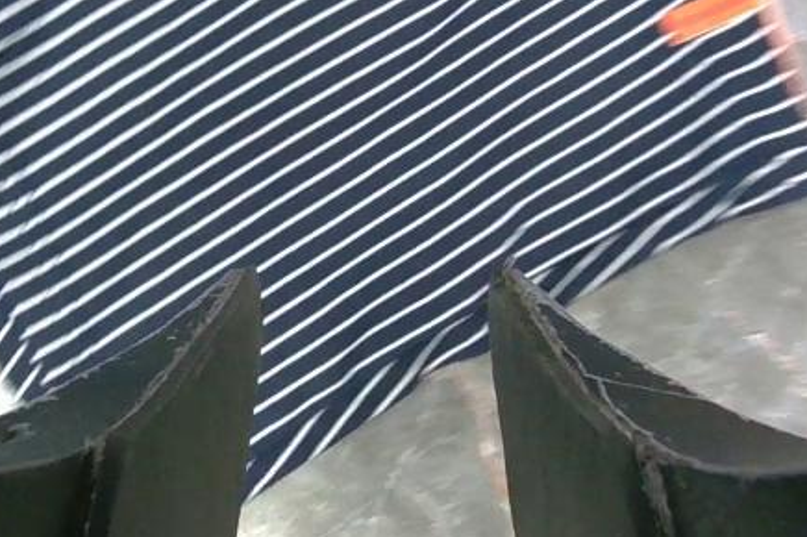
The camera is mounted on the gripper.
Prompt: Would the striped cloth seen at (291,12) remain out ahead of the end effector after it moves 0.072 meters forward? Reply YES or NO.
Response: YES.

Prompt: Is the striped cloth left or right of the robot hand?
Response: Left.

